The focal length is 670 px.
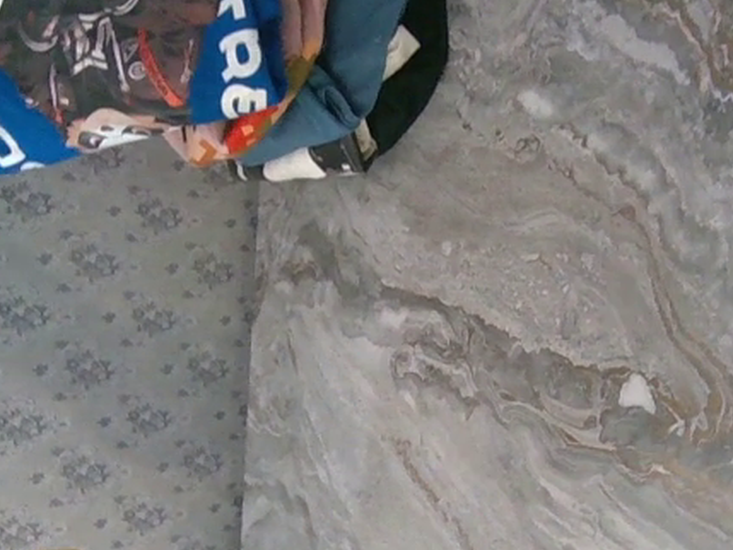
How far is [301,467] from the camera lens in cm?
63.7

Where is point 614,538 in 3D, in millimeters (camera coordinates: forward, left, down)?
(319, -125, 133)

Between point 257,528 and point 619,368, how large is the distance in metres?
0.528

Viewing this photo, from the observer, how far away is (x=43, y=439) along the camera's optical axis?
717mm

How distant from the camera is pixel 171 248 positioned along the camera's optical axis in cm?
77.9

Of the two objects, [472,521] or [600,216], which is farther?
[472,521]

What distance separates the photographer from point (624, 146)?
1.096 feet

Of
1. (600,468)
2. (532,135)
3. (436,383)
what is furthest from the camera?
(436,383)

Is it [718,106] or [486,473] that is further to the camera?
[486,473]

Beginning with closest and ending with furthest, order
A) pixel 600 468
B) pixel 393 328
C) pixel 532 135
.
1. pixel 600 468
2. pixel 532 135
3. pixel 393 328

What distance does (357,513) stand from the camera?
542 millimetres

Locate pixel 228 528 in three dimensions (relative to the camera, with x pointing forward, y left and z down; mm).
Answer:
(824, 172, 317)

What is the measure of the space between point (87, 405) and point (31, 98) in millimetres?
389

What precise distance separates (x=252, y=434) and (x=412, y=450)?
321mm

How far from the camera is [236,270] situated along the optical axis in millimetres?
817

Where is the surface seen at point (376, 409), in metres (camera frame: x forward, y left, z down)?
(0.524, -0.008, 0.107)

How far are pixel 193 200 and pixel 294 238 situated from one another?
0.579ft

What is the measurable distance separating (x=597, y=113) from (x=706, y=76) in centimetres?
6.3

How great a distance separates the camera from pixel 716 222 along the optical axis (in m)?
0.286

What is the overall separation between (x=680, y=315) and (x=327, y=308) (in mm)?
359

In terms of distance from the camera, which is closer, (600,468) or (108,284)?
(600,468)

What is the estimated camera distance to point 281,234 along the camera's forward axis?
2.314 ft

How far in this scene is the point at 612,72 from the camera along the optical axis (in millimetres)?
344
